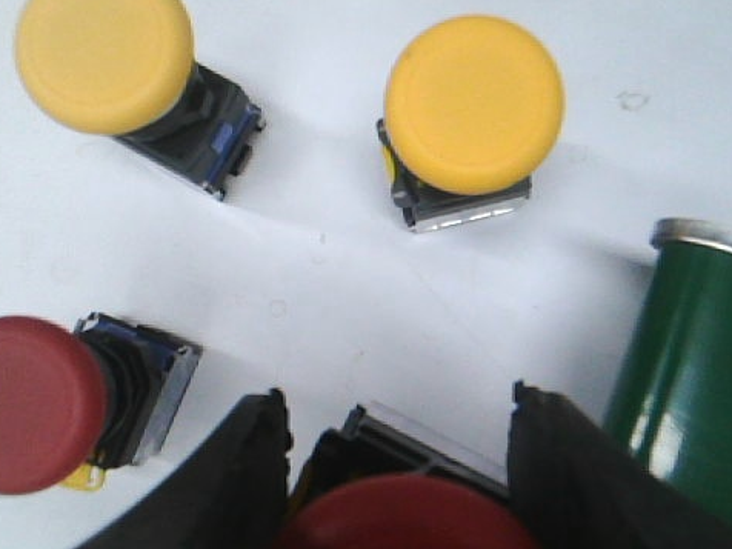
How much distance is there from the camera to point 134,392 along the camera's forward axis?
19.7 cm

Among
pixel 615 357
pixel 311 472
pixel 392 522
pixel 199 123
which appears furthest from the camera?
pixel 615 357

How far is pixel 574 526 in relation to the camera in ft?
0.317

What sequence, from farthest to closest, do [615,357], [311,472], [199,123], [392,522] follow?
[615,357], [199,123], [311,472], [392,522]

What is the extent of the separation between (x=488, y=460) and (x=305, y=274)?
0.079m

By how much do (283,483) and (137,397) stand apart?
86 millimetres

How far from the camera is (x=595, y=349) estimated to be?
228mm

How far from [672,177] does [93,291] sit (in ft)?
0.602

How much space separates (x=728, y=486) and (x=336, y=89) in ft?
0.518

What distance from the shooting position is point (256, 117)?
0.224 metres

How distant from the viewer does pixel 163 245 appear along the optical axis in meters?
0.239

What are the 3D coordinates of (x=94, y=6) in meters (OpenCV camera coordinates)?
(-0.059, -0.058, 0.167)

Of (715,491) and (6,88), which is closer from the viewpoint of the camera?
(715,491)

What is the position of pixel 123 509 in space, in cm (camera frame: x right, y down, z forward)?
(-7.3, 7.1, 23.3)

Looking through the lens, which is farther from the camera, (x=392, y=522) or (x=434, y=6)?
(x=434, y=6)

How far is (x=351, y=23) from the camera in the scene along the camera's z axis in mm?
242

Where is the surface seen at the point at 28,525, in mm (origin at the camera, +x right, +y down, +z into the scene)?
(-102, 76, 234)

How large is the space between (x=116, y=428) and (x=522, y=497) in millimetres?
112

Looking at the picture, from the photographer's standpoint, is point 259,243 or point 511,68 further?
point 259,243

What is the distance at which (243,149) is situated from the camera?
0.759 ft

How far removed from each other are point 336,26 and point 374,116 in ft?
0.104

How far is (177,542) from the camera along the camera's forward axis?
0.256ft

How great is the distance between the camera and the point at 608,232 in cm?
23.1
